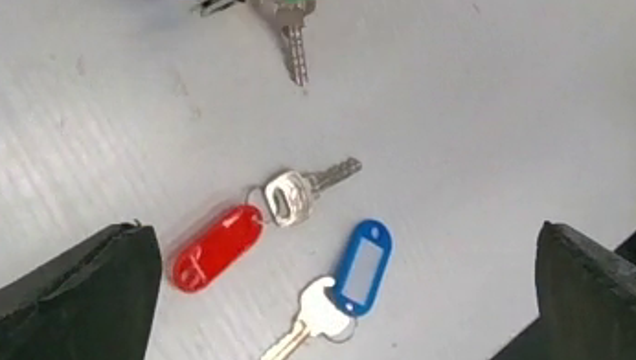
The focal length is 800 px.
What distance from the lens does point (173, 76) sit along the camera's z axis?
32.8 cm

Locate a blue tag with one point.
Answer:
(353,274)

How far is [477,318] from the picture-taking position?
40.5cm

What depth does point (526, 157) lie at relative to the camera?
419mm

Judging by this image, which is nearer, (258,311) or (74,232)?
(74,232)

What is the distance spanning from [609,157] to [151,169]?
0.26m

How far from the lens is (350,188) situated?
1.211 ft

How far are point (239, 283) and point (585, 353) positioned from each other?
238mm

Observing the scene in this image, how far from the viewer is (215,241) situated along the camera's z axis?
1.094 feet

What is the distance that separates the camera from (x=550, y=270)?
14.0cm

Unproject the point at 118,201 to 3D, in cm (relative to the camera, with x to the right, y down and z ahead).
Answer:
(-7.9, 0.8, 32.0)

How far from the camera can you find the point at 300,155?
1.171 ft

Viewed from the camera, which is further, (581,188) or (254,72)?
(581,188)

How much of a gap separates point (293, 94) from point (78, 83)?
92mm

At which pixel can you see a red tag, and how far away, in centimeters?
[217,247], 33.4 centimeters

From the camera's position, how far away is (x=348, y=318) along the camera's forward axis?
0.37 m

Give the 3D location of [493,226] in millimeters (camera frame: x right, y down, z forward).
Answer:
(90, 24, 409)

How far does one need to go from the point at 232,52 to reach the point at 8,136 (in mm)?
96

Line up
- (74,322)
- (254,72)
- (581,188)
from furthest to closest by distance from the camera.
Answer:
(581,188) → (254,72) → (74,322)
